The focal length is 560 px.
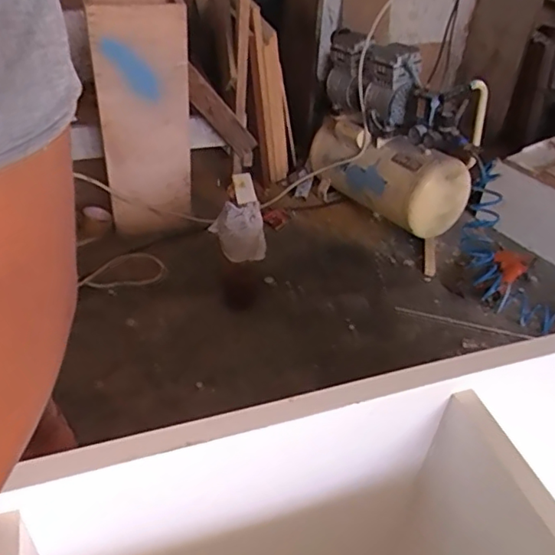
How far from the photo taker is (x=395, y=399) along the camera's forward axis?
0.49 meters

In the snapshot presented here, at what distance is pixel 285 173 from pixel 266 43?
0.41 metres

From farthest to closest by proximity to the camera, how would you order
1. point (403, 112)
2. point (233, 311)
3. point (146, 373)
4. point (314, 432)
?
point (403, 112) > point (233, 311) > point (146, 373) > point (314, 432)

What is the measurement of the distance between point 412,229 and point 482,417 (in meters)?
1.17

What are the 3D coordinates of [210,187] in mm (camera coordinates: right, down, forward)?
(-219, -291, 1824)

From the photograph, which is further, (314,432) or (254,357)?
(254,357)

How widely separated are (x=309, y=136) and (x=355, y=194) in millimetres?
366

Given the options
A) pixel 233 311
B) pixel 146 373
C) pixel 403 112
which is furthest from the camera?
pixel 403 112

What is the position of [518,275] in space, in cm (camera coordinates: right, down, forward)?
(69.8, -0.6, 161.0)

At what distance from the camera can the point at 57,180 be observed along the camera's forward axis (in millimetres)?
236

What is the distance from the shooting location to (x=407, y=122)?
1564mm

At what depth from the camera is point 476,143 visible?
1.49m

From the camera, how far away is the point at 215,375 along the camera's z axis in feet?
3.98

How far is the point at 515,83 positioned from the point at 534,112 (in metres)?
0.14

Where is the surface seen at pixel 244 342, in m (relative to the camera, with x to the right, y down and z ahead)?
(-0.076, 0.151, 1.304)

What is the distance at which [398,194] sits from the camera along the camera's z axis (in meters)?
1.55

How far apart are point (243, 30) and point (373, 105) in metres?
0.41

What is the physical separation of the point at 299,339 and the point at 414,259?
0.51 m

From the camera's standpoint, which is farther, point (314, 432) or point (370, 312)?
point (370, 312)

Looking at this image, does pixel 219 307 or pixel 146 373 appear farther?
pixel 219 307

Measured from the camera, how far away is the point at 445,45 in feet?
6.63

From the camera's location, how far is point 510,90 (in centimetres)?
218.3

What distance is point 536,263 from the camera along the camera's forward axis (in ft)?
5.42
